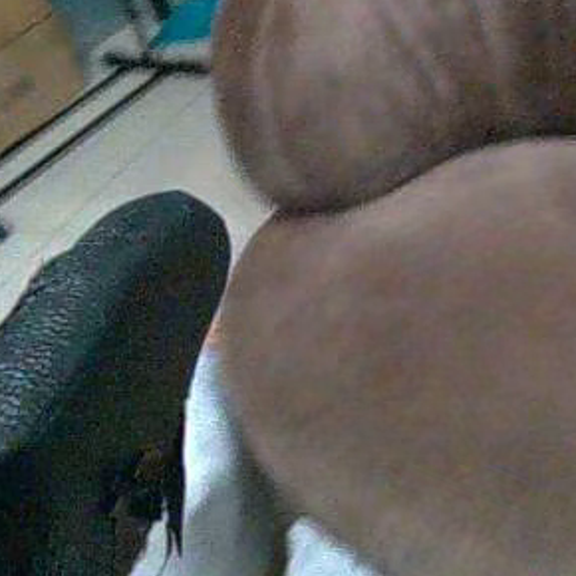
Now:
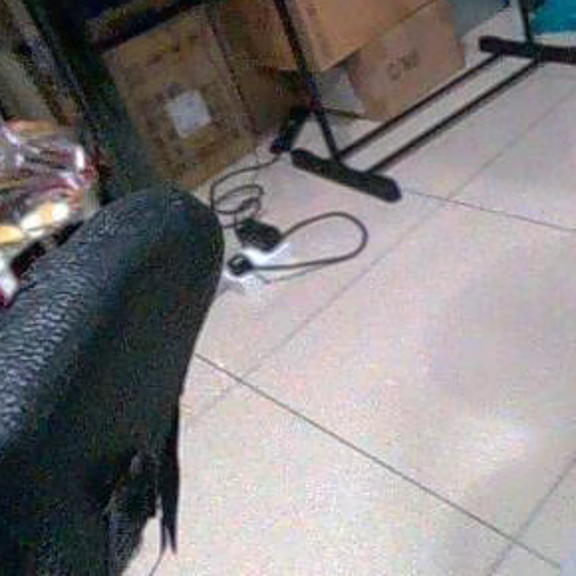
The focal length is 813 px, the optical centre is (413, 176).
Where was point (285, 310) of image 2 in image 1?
out of view
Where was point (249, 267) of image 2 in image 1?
out of view
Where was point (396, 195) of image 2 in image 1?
[1, 234]
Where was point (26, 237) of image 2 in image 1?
out of view
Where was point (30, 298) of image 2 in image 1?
on the gripper
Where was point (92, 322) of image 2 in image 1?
on the gripper
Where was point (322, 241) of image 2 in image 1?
out of view
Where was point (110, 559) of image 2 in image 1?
on the gripper
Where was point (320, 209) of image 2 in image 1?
out of view
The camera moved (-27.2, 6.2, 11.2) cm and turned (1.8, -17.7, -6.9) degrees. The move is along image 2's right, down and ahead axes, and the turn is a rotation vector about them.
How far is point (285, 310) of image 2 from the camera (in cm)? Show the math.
Same point in image 1: out of view, so can't triangulate
Estimated depth ≈ 145.4 cm
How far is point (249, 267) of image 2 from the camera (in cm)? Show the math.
Same point in image 1: out of view, so can't triangulate
Estimated depth ≈ 153.2 cm
